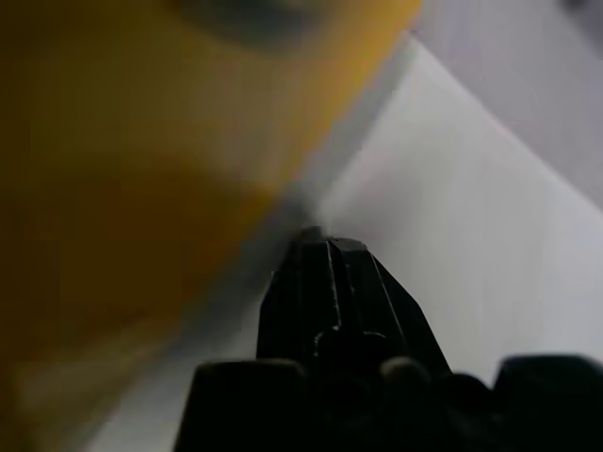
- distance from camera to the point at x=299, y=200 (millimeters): 108
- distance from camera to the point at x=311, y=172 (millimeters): 109
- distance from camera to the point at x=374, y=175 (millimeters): 113
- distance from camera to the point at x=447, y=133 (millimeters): 120
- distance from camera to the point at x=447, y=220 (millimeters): 120
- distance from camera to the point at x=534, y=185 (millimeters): 133
